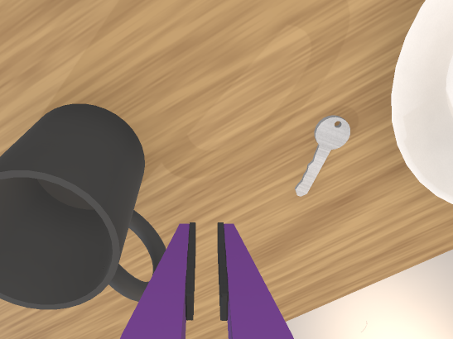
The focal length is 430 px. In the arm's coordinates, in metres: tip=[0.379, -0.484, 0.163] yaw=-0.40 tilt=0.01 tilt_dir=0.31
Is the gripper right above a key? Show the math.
Key: at (326, 143)
Where the gripper would land: (204, 137)
Offset right in the image ≈ 0.070 m
Offset up in the image ≈ -0.003 m
Image right, in the arm's axes = (cos(yaw), sin(yaw)) = (cos(-0.40), sin(-0.40)) = (0.921, -0.389)
Image up, in the arm's axes = (-sin(yaw), cos(yaw)) = (0.389, 0.921)
Move = offset right · image right + offset up · image up = 0.070 · (0.921, -0.389) + (-0.003) · (0.389, 0.921) = (0.063, -0.030) m
New position = tip + move = (0.379, -0.484) + (0.063, -0.030) = (0.442, -0.514) m
Length of the move = √(0.063² + (-0.030)²) = 0.070 m
Lined up (within 0.02 m)? 0.070 ≥ 0.02, so no
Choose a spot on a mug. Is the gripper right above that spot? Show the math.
Mug: at (49, 222)
Where the gripper would land: (204, 137)
Offset right in the image ≈ -0.087 m
Offset up in the image ≈ -0.040 m
Image right, in the arm's axes = (cos(yaw), sin(yaw)) = (cos(-0.40), sin(-0.40)) = (0.921, -0.389)
Image up, in the arm's axes = (-sin(yaw), cos(yaw)) = (0.389, 0.921)
Move = offset right · image right + offset up · image up = -0.087 · (0.921, -0.389) + (-0.040) · (0.389, 0.921) = (-0.096, -0.003) m
New position = tip + move = (0.379, -0.484) + (-0.096, -0.003) = (0.283, -0.487) m
Length of the move = √((-0.096)² + (-0.003)²) = 0.096 m
Lined up (within 0.02 m)? 0.096 ≥ 0.02, so no
